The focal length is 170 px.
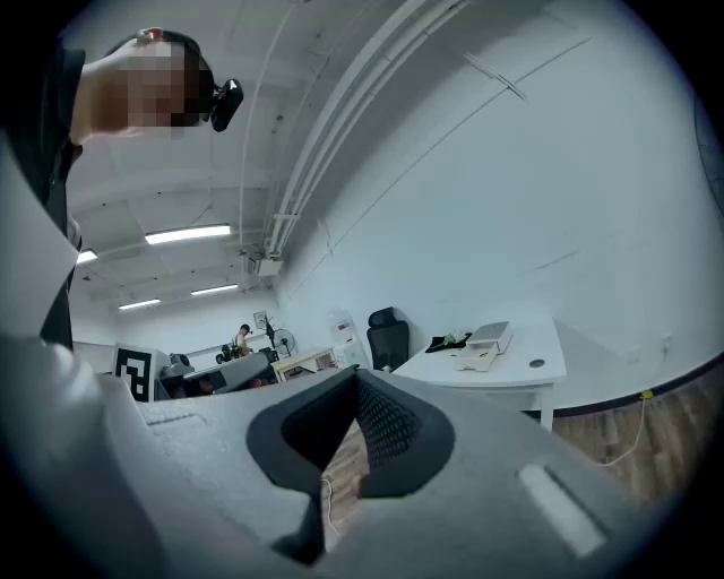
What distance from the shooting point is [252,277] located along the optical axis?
14.587ft

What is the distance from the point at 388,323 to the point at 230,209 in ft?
10.319

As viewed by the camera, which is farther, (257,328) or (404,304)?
(257,328)

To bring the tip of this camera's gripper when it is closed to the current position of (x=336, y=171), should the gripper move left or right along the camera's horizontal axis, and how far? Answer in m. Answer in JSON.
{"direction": "left", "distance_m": 0.287}

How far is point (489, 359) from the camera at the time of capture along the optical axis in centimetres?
63.6

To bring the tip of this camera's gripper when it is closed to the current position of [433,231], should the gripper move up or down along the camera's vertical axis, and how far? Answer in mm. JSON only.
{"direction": "up", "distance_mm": 478}

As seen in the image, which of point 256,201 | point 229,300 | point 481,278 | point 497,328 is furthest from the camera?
point 229,300

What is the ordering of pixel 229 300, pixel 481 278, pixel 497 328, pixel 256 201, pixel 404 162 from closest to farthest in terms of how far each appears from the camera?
pixel 497 328, pixel 481 278, pixel 404 162, pixel 256 201, pixel 229 300

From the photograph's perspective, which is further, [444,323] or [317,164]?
[317,164]

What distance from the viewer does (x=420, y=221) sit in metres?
1.244

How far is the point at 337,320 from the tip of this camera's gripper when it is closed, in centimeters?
206.9

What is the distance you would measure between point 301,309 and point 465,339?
3336 millimetres

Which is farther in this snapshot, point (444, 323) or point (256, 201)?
point (256, 201)

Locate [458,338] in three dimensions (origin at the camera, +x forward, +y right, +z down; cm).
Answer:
(99.8, 63.9, 32.5)

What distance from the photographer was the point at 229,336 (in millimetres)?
4262

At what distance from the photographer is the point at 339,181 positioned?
6.209ft

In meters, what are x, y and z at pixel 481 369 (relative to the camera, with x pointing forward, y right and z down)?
(0.646, 0.554, 0.369)

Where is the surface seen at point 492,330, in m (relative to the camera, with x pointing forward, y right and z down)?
(0.804, 0.740, 0.236)

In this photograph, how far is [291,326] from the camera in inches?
186.50

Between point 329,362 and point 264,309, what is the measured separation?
3.374m

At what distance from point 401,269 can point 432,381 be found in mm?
957

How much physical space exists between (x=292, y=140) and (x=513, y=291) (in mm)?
2745

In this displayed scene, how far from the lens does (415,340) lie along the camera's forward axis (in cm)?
148.0

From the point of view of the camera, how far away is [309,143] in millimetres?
1216

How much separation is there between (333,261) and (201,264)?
3468mm

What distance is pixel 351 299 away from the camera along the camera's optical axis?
2146 millimetres

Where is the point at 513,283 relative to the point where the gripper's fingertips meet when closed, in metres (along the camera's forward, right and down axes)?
(0.724, 0.926, -0.085)
